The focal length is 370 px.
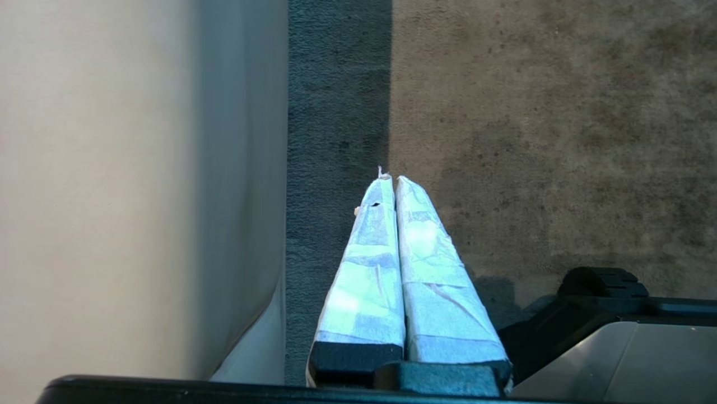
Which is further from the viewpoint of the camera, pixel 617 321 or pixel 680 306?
pixel 680 306

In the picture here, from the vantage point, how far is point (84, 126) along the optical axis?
0.516 feet

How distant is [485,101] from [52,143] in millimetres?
554

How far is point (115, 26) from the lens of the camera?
0.509 ft

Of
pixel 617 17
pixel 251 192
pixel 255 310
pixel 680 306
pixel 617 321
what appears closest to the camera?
pixel 251 192

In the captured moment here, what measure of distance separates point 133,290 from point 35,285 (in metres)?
0.04

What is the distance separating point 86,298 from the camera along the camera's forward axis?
6.60 inches

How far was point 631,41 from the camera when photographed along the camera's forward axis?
0.56 meters

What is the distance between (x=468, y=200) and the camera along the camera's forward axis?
588 mm

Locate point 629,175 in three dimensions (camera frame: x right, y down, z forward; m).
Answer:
(0.432, -0.054, 0.576)

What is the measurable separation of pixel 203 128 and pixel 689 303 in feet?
1.61

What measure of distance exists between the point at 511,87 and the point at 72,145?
22.70 inches

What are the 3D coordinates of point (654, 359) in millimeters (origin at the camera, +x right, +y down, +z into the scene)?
(282, 143, 345)

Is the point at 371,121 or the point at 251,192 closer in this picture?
the point at 251,192

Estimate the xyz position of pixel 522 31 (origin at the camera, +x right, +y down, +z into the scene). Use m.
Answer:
(0.256, -0.279, 0.564)

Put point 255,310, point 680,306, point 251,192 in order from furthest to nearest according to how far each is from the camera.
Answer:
point 680,306 → point 255,310 → point 251,192

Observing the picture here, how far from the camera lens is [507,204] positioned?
58.7cm

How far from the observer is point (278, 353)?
39.2 centimetres

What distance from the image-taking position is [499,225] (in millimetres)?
590

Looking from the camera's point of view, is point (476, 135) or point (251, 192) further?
point (476, 135)

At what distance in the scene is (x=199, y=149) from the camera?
177 mm

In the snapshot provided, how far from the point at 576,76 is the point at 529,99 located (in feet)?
0.26

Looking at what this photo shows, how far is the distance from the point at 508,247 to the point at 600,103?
0.27 metres
